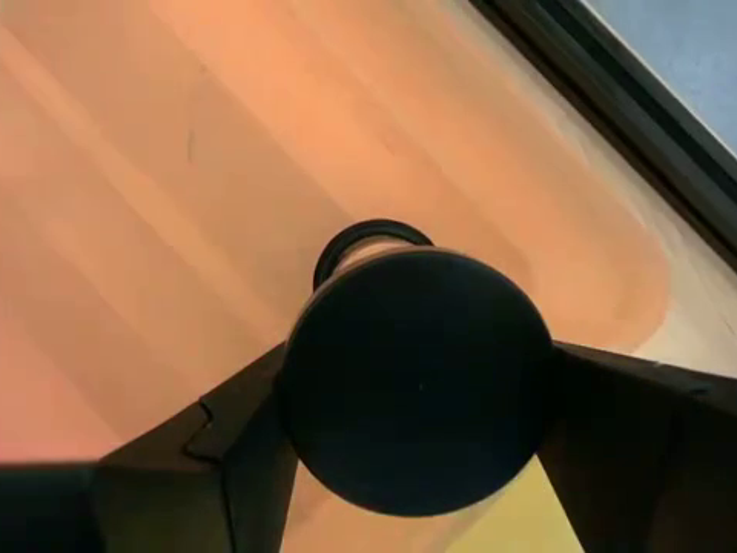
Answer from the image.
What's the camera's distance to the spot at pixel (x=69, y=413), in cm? 19cm
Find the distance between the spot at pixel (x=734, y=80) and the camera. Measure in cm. 21cm
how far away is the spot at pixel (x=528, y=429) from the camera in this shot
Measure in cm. 8cm
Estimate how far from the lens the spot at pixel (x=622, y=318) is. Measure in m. 0.20m
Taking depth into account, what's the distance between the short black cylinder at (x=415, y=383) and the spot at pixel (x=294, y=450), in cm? 3cm
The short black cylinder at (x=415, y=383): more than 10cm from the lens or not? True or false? false
